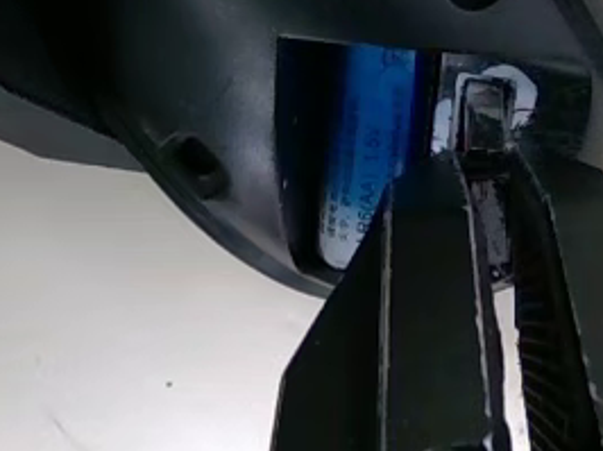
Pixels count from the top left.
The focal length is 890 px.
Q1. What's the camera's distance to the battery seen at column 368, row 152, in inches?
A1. Looks like 4.2 inches.

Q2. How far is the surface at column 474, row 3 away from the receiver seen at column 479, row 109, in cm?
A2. It's about 1.6 centimetres.

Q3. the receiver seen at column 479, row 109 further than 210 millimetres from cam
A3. no

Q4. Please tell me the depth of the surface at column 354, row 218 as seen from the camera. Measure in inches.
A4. That's 4.4 inches.

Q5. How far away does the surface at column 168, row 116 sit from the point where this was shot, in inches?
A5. Roughly 4.1 inches from the viewpoint.

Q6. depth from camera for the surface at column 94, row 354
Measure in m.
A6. About 0.157 metres.

